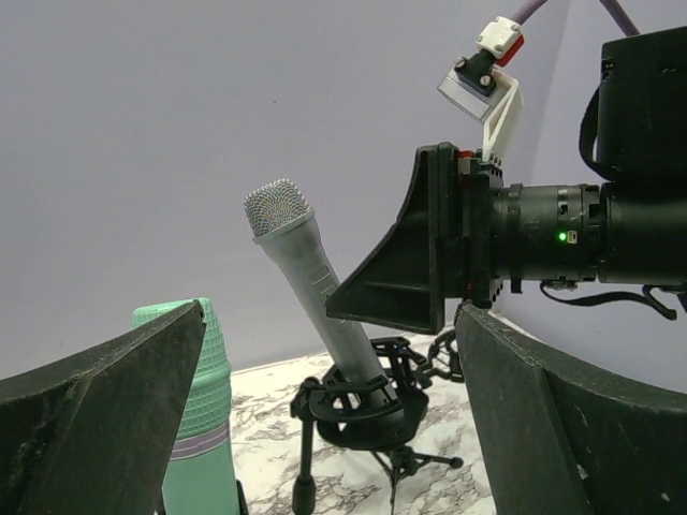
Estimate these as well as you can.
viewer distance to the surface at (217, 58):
0.609 metres
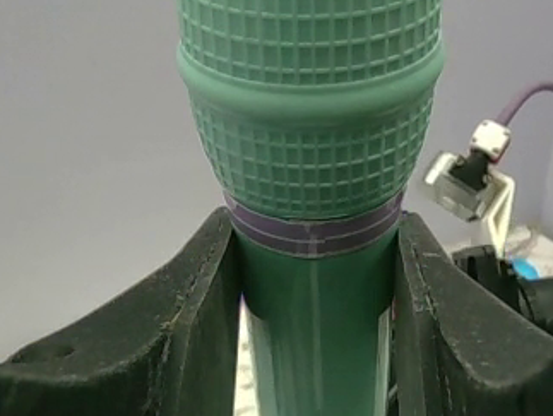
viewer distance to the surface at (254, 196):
0.120 metres
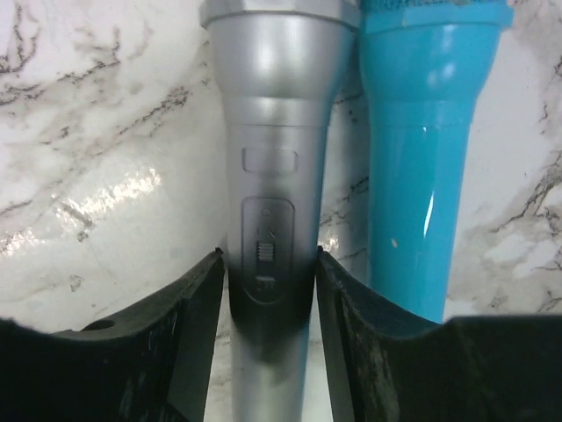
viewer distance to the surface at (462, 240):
0.171 metres
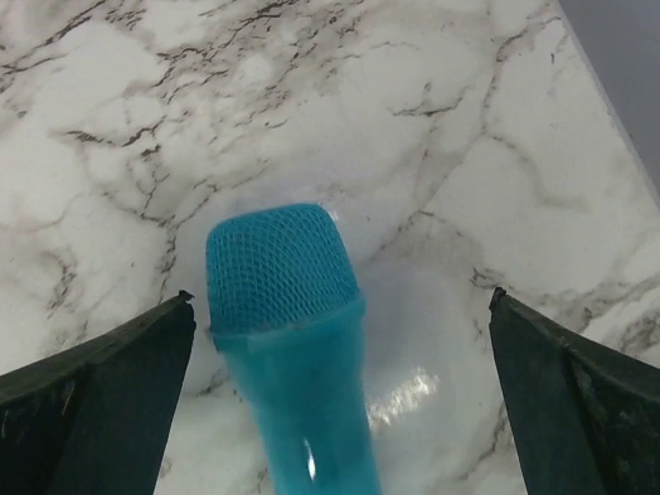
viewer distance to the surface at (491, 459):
0.196 metres
